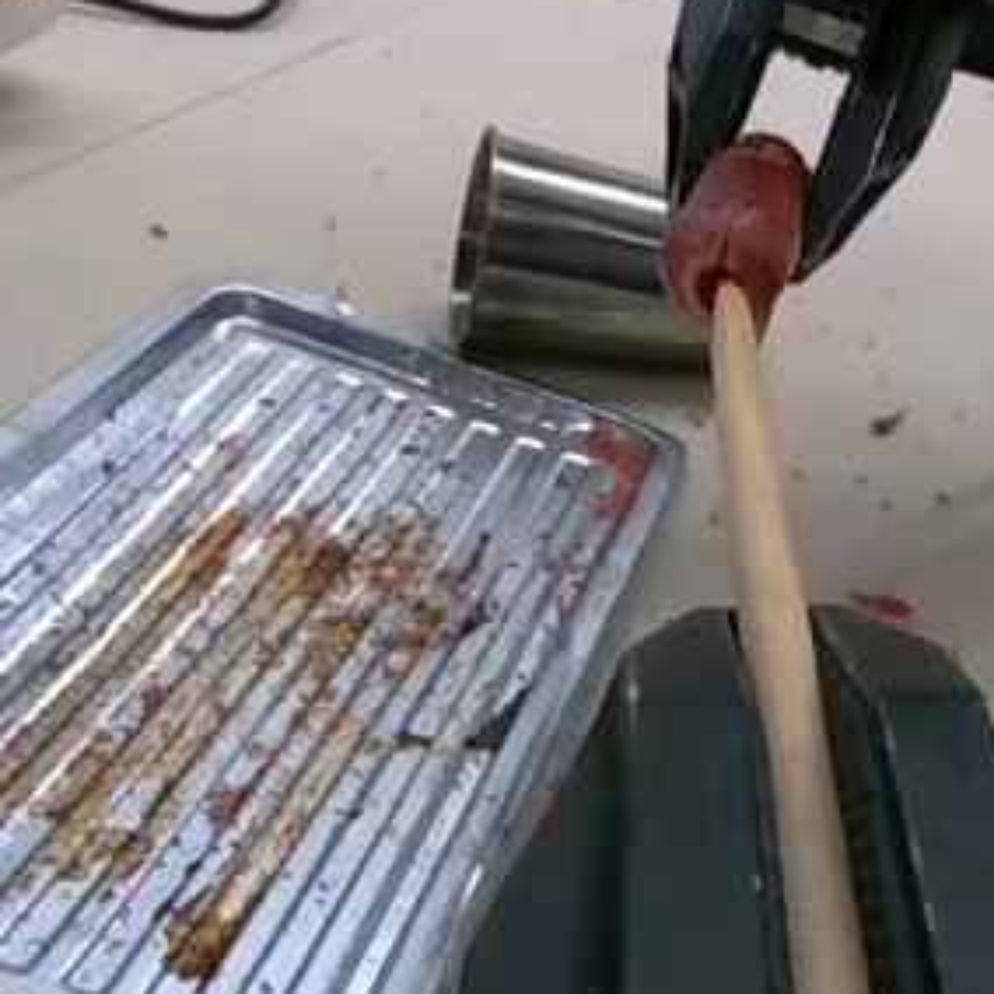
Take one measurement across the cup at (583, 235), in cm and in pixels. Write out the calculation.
Actual size ≈ 5.2 cm
Edges: (575, 355), (588, 163)
Size in the image = √((588 − 575)² + (355 − 163)²) = 192 px
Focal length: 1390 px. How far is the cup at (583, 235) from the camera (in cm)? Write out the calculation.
Distance from the camera = focal length × actual size ÷ size in the image = 1390 × 5.2 ÷ 192 = 37.6 cm
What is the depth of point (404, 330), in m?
0.385
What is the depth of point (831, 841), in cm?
7.3
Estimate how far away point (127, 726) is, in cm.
24.5
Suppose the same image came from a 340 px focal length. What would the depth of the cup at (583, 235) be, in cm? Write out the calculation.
Distance from the camera = focal length × actual size ÷ size in the image = 340 × 5.2 ÷ 192 = 9.2 cm
